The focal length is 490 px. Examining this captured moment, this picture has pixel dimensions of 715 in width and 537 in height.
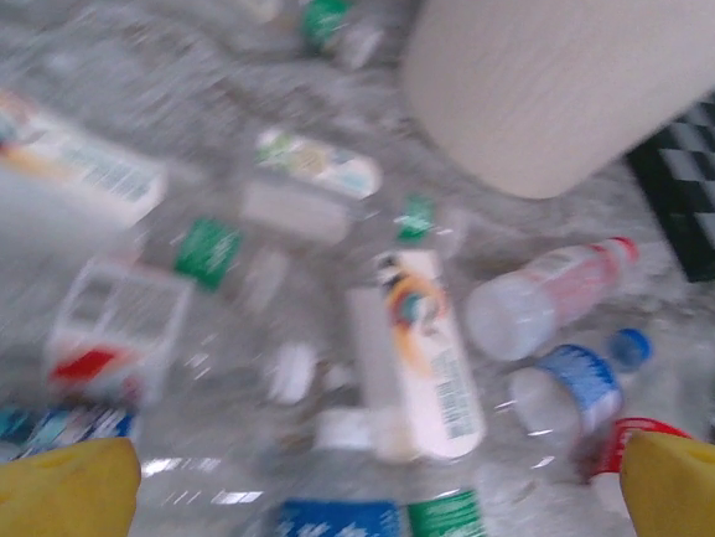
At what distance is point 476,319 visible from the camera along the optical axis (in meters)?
0.33

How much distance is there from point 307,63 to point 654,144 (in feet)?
1.21

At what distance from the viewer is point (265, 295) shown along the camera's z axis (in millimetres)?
285

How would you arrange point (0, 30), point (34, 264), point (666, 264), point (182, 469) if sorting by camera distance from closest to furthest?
1. point (182, 469)
2. point (34, 264)
3. point (0, 30)
4. point (666, 264)

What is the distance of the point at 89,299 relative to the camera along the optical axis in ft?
0.73

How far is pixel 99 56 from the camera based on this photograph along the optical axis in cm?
35.7

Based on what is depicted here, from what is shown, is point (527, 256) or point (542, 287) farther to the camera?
point (527, 256)

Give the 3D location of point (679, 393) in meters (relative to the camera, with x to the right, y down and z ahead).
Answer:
(0.280, 0.109, 0.409)

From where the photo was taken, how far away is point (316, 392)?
30.1cm

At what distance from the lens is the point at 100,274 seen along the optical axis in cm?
23.0

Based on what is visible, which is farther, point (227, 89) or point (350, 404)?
point (227, 89)

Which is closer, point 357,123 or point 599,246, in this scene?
point 599,246

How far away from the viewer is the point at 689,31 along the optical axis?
270 millimetres

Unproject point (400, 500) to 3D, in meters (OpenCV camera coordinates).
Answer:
(0.026, 0.140, 0.289)

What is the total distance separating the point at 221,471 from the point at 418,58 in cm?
35.9

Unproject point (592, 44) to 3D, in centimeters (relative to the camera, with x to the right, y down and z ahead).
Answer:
(14.7, -14.0, 29.9)

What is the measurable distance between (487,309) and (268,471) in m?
0.17

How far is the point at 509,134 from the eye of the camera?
0.38 meters

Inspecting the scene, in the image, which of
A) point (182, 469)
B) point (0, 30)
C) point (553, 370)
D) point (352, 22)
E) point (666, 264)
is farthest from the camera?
point (666, 264)

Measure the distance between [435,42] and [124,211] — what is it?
28.0 cm

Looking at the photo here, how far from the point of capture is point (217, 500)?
257 mm

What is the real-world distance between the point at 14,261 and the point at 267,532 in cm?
20.6

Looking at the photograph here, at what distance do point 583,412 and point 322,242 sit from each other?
205 millimetres
